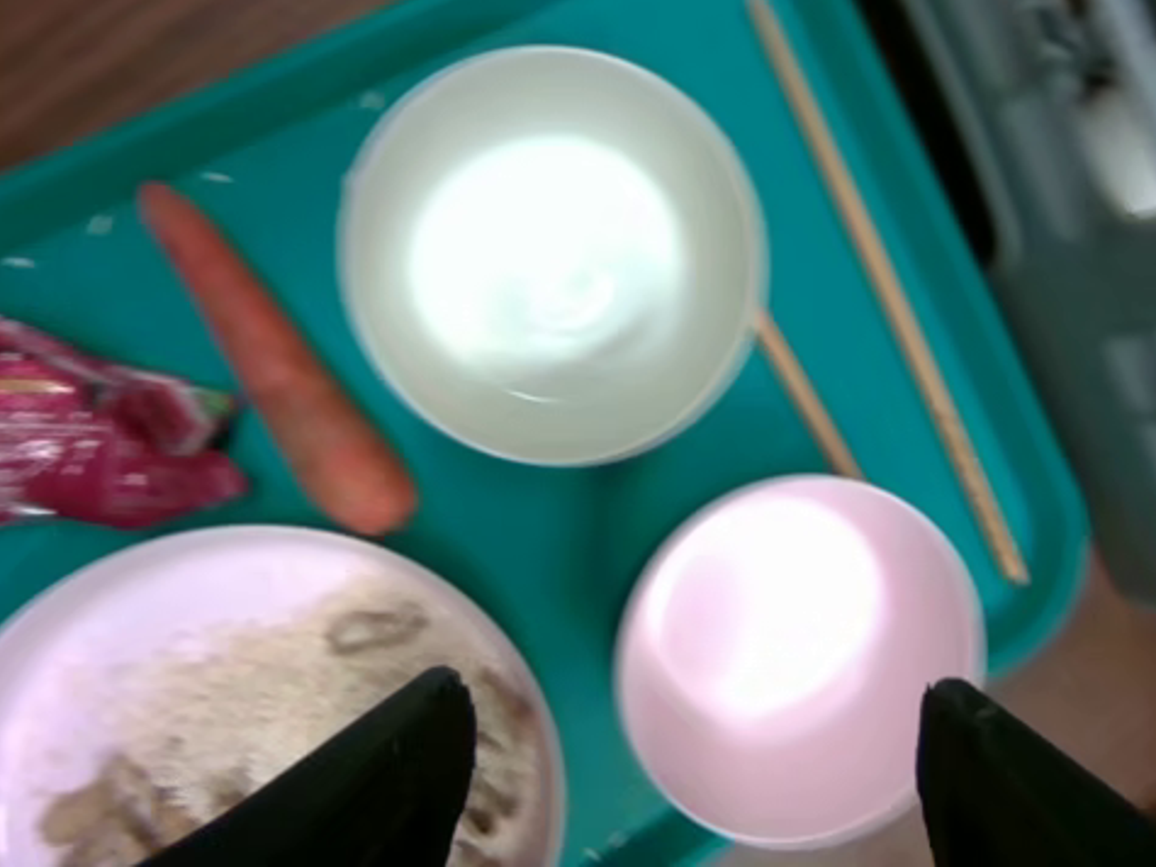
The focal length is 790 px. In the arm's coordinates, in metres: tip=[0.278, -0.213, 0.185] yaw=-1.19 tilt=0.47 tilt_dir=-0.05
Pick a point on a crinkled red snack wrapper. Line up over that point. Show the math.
Crinkled red snack wrapper: pixel (59, 432)
Where the gripper would land: (583, 508)
Error right in the picture ≈ -0.153 m
Error up in the picture ≈ 0.028 m
Picture right, in the arm's axes = (cos(yaw), sin(yaw)) = (cos(-1.19), sin(-1.19)) = (0.372, -0.928)
Picture up, in the arm's axes = (-sin(yaw), cos(yaw)) = (0.928, 0.372)
Move = error right * picture right + error up * picture up = -0.153 * (0.372, -0.928) + 0.028 * (0.928, 0.372) = (-0.031, 0.152) m
New position = tip + move = (0.278, -0.213) + (-0.031, 0.152) = (0.247, -0.061) m
Length of the move = sqrt((-0.031)^2 + 0.152^2) = 0.155 m
Lined up before the move (within 0.02 m)? 0.155 >= 0.02, so no
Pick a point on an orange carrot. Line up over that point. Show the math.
Orange carrot: pixel (351, 476)
Where the gripper would land: (583, 508)
Error right in the picture ≈ -0.072 m
Error up in the picture ≈ 0.015 m
Picture right, in the arm's axes = (cos(yaw), sin(yaw)) = (cos(-1.19), sin(-1.19)) = (0.372, -0.928)
Picture up, in the arm's axes = (-sin(yaw), cos(yaw)) = (0.928, 0.372)
Move = error right * picture right + error up * picture up = -0.072 * (0.372, -0.928) + 0.015 * (0.928, 0.372) = (-0.013, 0.072) m
New position = tip + move = (0.278, -0.213) + (-0.013, 0.072) = (0.265, -0.141) m
Length of the move = sqrt((-0.013)^2 + 0.072^2) = 0.073 m
Lined up before the move (within 0.02 m)? 0.073 >= 0.02, so no
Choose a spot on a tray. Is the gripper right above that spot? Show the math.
Tray: pixel (536, 537)
Where the gripper would land: (583, 508)
Error right in the picture ≈ -0.016 m
Error up in the picture ≈ -0.010 m
Picture right, in the arm's axes = (cos(yaw), sin(yaw)) = (cos(-1.19), sin(-1.19)) = (0.372, -0.928)
Picture up, in the arm's axes = (-sin(yaw), cos(yaw)) = (0.928, 0.372)
Move = error right * picture right + error up * picture up = -0.016 * (0.372, -0.928) + (-0.010) * (0.928, 0.372) = (-0.015, 0.011) m
New position = tip + move = (0.278, -0.213) + (-0.015, 0.011) = (0.263, -0.202) m
Length of the move = sqrt((-0.015)^2 + 0.011^2) = 0.019 m
Lined up (within 0.02 m)? 0.019 < 0.02, so yes
